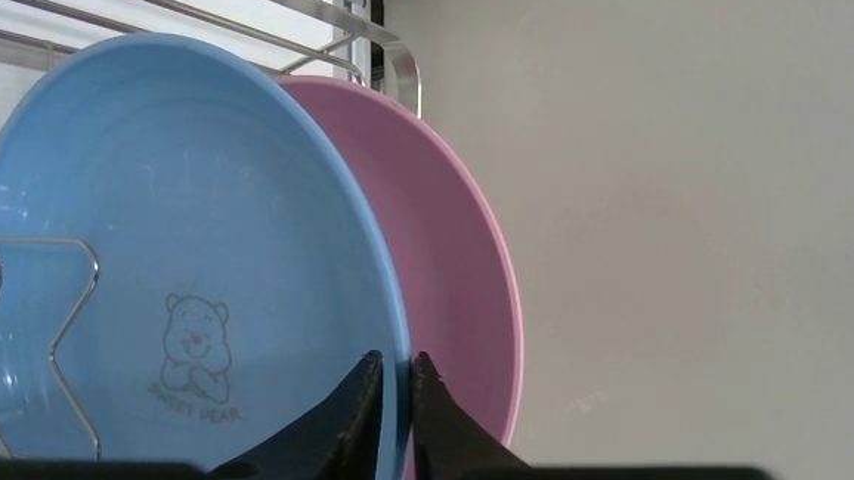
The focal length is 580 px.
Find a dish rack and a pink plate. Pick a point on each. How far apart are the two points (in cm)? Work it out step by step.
Dish rack: pixel (355, 31), depth ~ 25.2 cm
Pink plate: pixel (430, 208), depth ~ 20.1 cm
Gap across the image ~ 9.2 cm
Depth gap = 25.2 - 20.1 = 5.1 cm
Straight-line distance = sqrt(gap across the image**2 + depth gap**2) = sqrt(9.2**2 + 5.1**2) = 10.5 cm
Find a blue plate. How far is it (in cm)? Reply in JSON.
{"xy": [247, 287], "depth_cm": 18.8}
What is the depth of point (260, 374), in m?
0.191
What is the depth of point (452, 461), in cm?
7.9
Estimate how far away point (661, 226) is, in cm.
35.8
